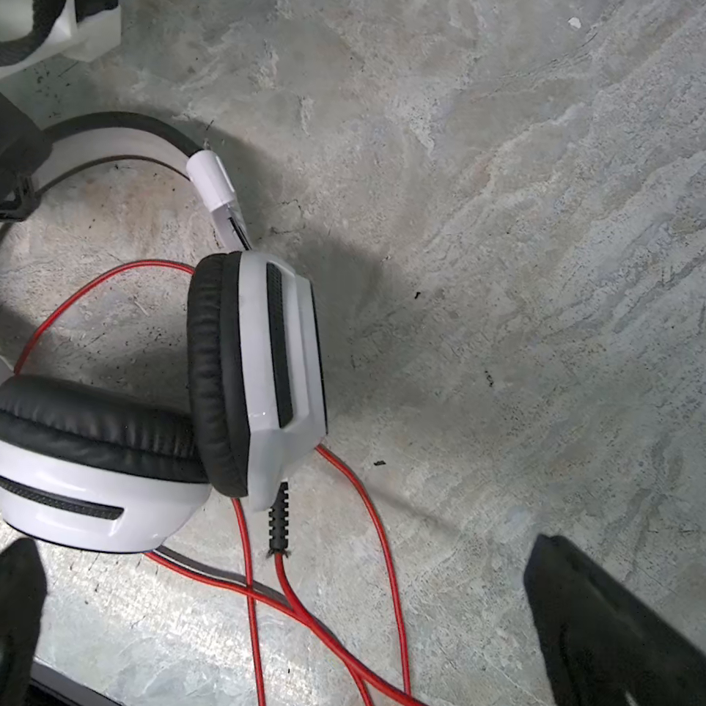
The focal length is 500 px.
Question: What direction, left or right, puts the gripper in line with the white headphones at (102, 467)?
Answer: Left.

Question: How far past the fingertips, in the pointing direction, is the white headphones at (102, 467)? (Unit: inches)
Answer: 3.0 in.

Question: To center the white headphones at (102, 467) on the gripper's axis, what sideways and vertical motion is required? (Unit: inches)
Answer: Left 2.6 in, down 2.1 in.

